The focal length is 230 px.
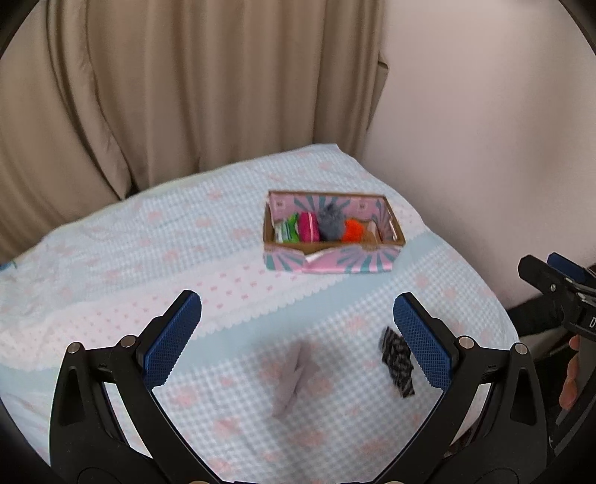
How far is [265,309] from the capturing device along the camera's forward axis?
1.521ft

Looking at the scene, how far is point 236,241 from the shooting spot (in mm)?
581

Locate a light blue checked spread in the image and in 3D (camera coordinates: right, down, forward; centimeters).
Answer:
(130, 261), at (-45.4, 8.8, 49.9)

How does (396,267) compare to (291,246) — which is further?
(396,267)

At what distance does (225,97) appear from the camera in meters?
0.67

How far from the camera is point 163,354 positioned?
0.217 feet

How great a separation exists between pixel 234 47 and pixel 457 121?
0.77 m

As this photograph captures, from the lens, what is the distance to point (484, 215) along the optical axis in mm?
583

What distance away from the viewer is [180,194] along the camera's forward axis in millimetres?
629

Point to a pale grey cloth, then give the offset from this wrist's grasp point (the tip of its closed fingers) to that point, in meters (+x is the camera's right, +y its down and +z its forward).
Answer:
(294, 376), offset (-0.006, 0.237, 0.229)

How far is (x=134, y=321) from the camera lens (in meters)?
0.40

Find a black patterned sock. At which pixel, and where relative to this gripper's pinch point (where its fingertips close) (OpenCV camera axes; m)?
(397, 363), offset (0.189, 0.222, 0.224)

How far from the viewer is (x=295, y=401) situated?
1.096ft

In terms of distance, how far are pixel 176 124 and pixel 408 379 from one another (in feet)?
3.10

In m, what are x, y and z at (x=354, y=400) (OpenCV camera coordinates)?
(0.105, 0.322, 0.334)

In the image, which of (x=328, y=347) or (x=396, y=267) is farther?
(x=396, y=267)

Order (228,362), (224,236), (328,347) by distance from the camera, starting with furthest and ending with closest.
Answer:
(224,236), (328,347), (228,362)

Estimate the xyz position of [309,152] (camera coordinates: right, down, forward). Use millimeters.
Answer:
(43, -288, 831)

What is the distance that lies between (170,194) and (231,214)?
0.21 meters

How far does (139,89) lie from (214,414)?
899mm
